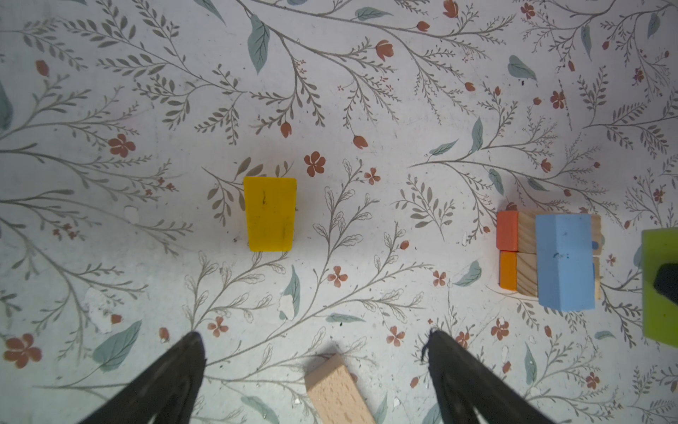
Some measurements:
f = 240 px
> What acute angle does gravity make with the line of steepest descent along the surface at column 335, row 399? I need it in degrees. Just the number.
89
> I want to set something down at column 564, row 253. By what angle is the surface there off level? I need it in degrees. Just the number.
4
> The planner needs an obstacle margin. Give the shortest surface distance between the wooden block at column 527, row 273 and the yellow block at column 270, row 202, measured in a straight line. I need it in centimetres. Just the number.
17
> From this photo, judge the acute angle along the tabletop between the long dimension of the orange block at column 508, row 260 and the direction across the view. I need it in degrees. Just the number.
87
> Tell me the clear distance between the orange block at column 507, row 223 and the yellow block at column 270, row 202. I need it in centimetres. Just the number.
17
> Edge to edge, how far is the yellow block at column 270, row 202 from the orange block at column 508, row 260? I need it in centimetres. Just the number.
17
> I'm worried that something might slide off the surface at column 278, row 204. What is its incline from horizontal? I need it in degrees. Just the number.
45
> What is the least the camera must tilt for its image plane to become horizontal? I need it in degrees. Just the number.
15
